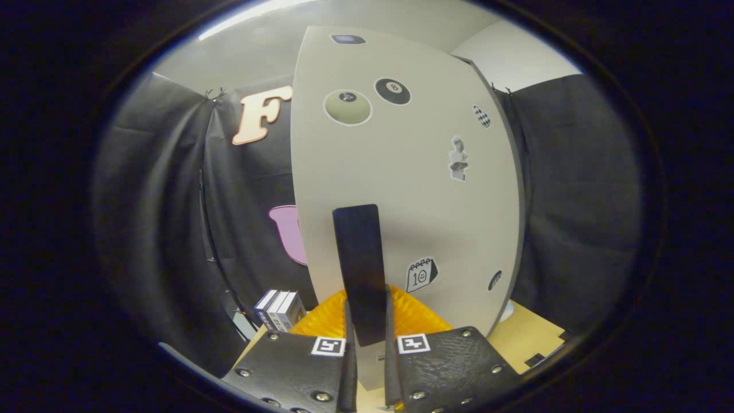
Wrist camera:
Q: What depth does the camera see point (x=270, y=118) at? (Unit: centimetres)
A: 62.3
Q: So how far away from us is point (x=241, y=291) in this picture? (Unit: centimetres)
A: 65.1
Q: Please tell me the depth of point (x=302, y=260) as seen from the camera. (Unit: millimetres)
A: 693
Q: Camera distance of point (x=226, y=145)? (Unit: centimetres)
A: 60.9
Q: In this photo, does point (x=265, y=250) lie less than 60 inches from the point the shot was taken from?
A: Yes.
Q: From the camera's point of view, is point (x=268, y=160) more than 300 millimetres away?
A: Yes.
